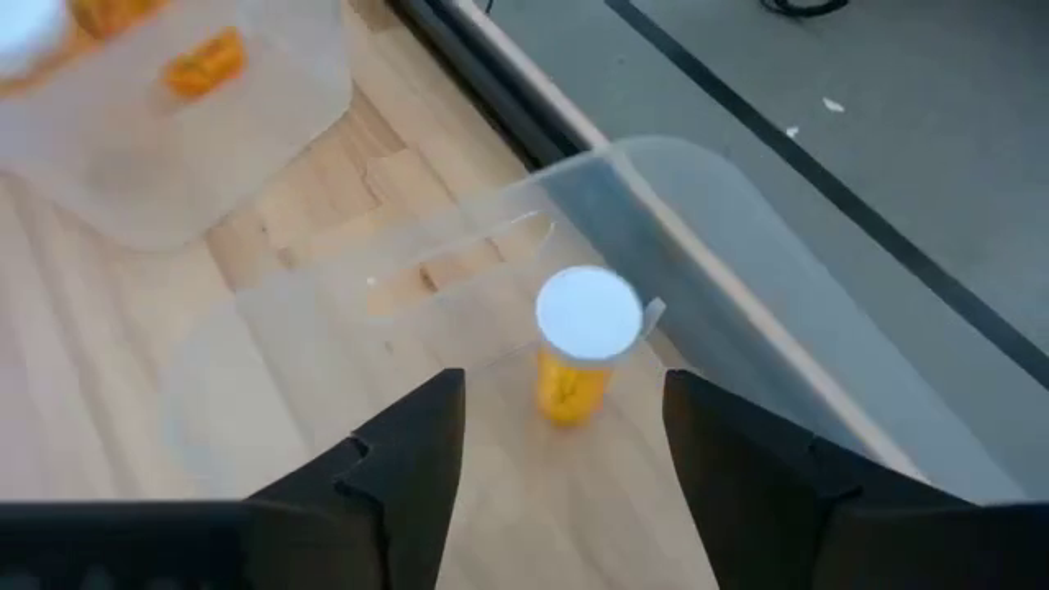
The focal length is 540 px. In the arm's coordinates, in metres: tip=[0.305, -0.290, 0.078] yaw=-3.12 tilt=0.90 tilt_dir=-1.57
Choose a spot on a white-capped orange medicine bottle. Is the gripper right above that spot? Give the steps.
White-capped orange medicine bottle: at (577, 346)
Where the gripper would land: (547, 469)
Gap right in the image ~ 0.002 m
Gap up in the image ~ 0.012 m
Image right, in the arm's axes = (cos(yaw), sin(yaw)) = (cos(-3.12), sin(-3.12)) = (-1.000, -0.022)
Image up, in the arm's axes = (-sin(yaw), cos(yaw)) = (0.022, -1.000)
Move = gap right * image right + gap up * image up = 0.002 * (-1.000, -0.022) + 0.012 * (0.022, -1.000) = (-0.002, -0.012) m
Goal = tip + move = (0.305, -0.290) + (-0.002, -0.012) = (0.303, -0.302) m
Distance to move = sqrt((-0.002)**2 + (-0.012)**2) = 0.012 m
Lined up (within 0.02 m)? 0.012 < 0.02, so yes
